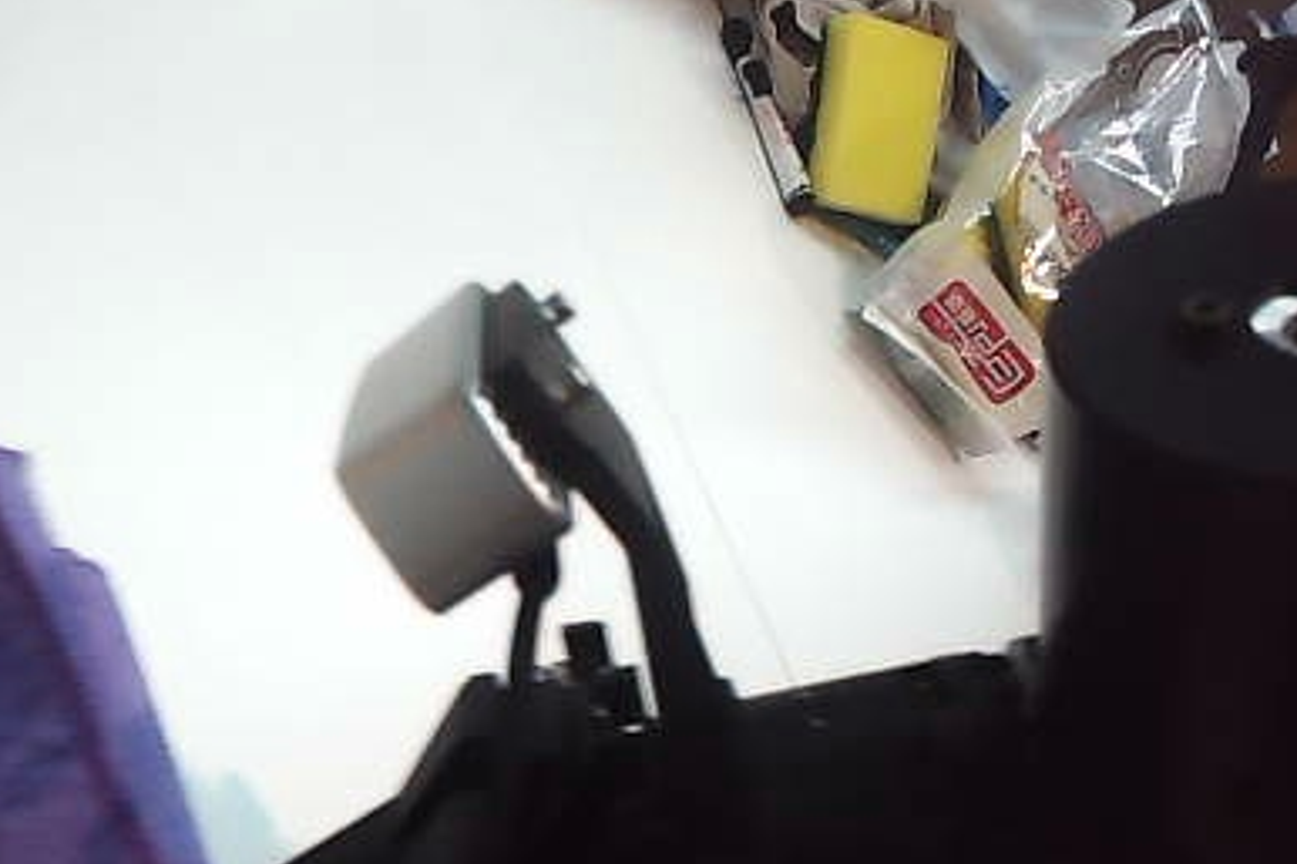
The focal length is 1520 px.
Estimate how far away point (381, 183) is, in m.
0.60
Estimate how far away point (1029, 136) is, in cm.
83.4
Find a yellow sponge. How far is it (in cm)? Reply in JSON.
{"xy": [882, 85], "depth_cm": 85.5}
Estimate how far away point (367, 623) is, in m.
0.47
